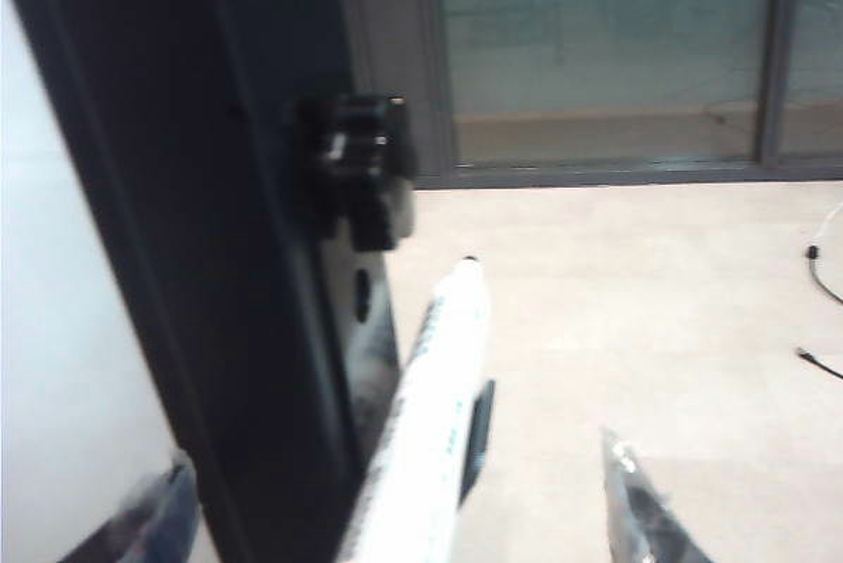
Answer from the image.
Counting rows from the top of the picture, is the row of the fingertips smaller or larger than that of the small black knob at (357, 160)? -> The row number is larger for the fingertips.
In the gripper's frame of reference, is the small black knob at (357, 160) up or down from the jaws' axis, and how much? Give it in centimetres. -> Shift 4.4 cm up.
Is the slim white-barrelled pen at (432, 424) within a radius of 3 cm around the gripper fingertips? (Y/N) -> Y
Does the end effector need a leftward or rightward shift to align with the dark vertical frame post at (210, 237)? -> Left, I think.
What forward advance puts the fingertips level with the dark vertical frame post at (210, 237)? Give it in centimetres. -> Around 0.5 cm forward.
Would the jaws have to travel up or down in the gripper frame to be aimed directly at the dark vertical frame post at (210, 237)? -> Shift up.
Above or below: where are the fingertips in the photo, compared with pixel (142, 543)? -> In the photo, the fingertips are above pixel (142, 543).
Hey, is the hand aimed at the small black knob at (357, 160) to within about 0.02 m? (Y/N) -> N
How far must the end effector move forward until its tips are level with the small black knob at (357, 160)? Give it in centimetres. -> Around 1.4 cm to go.
